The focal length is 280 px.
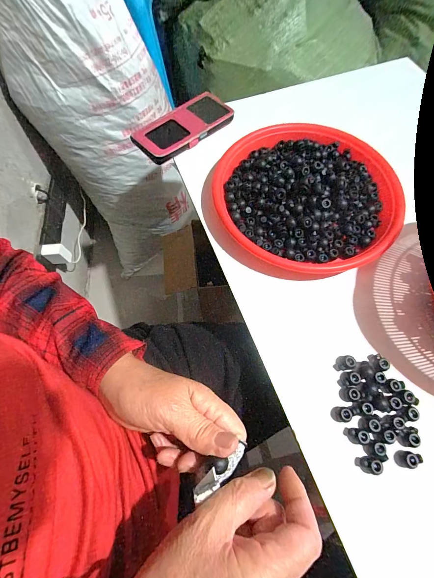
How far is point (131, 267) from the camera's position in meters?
0.909

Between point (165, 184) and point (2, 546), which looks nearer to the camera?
point (2, 546)

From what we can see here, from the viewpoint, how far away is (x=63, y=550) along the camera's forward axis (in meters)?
0.199

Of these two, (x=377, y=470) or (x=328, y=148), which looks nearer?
(x=377, y=470)

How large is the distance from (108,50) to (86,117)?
0.126m

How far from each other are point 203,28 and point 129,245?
2.110 ft

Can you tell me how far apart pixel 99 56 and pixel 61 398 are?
1.932ft

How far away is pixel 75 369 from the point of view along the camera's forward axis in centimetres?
25.2

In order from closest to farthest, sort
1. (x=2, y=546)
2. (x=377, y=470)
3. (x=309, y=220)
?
(x=2, y=546), (x=377, y=470), (x=309, y=220)

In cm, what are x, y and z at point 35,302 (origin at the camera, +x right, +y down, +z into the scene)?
(-17.5, 1.3, 27.3)

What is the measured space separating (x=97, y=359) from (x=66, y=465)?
0.081m

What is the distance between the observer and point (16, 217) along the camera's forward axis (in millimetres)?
592

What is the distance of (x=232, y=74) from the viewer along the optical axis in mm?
829

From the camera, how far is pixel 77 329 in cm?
26.7

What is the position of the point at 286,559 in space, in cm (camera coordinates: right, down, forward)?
(4.1, 16.2, 16.9)

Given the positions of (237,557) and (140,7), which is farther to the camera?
(140,7)

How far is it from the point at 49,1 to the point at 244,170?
41.7cm

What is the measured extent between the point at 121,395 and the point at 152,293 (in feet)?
2.503

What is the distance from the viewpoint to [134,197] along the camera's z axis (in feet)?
2.402

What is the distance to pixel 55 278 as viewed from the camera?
0.990 ft

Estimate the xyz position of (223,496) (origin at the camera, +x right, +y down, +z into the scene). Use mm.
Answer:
(4, 141, 192)

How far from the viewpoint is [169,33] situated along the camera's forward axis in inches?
36.49

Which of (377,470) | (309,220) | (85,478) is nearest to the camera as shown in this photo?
(85,478)
